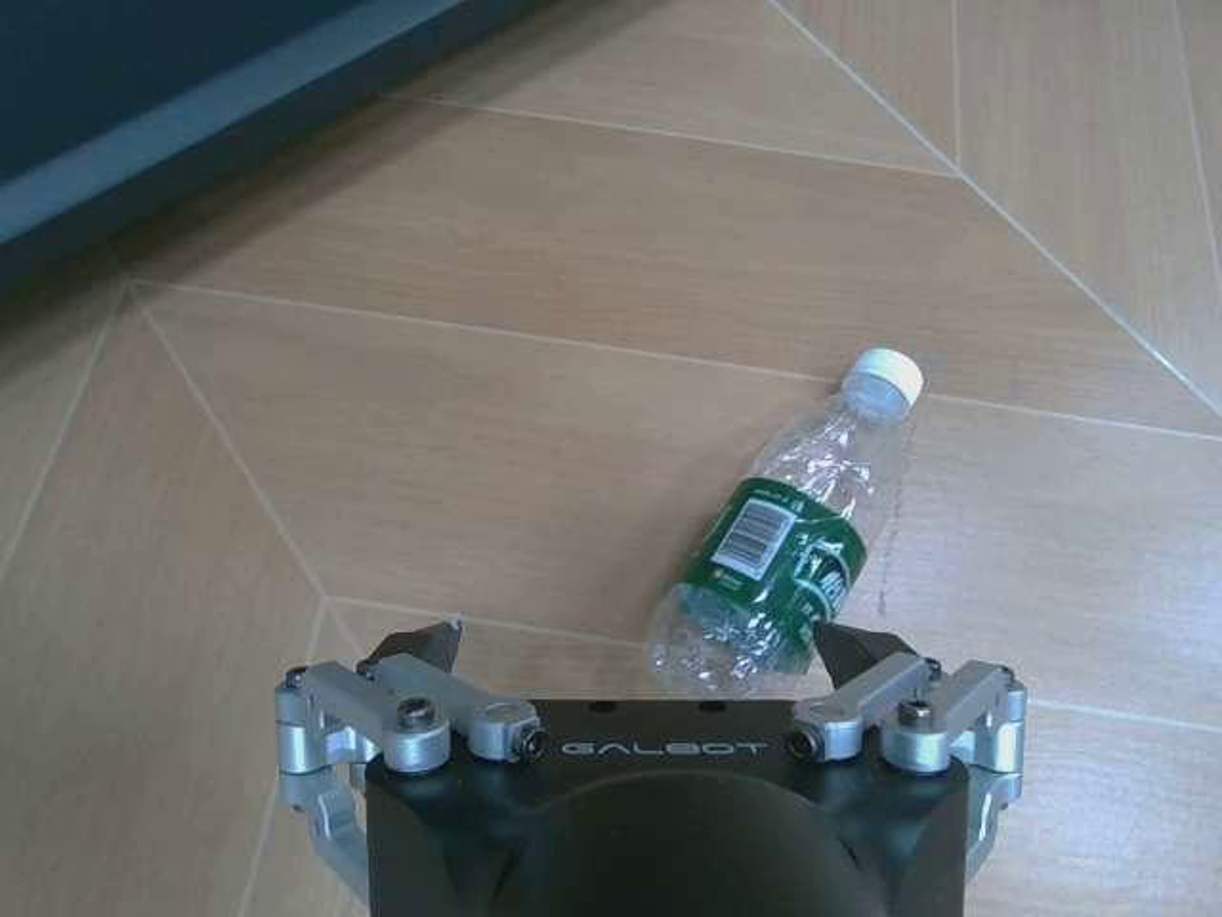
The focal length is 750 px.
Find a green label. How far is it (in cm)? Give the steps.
Location: (783, 554)
Edges: (714, 527), (841, 605)
Size in pixels = √((841 − 714)² + (605 − 527)²) = 149 px
Real size ≈ 5.6 cm
Distance from the camera = focal length × real size / size in pixels = 750 × 5.6 / 149 = 28.2 cm
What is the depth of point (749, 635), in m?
0.271
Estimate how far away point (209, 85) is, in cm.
31.1
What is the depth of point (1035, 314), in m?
0.385
